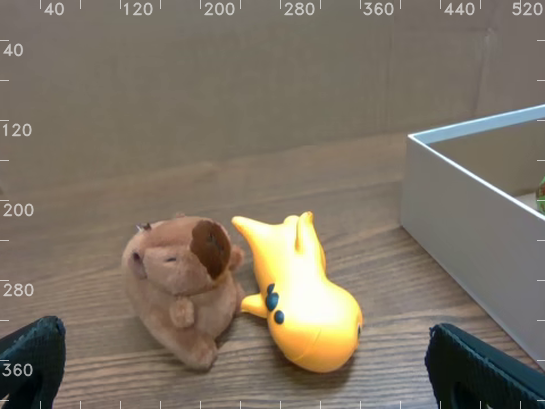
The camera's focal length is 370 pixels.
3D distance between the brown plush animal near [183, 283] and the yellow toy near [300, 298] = 0.08 m.
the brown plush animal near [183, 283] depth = 0.24 m.
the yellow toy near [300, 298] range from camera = 0.24 m.
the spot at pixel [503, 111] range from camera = 0.62 m.
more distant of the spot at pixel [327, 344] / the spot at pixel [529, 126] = The spot at pixel [529, 126].
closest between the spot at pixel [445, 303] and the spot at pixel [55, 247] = The spot at pixel [445, 303].
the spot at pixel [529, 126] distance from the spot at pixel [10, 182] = 0.74 m.
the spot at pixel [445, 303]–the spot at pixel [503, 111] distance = 0.46 m.
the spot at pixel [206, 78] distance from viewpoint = 0.54 m.
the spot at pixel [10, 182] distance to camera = 0.60 m.
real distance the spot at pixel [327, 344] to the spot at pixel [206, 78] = 0.43 m.
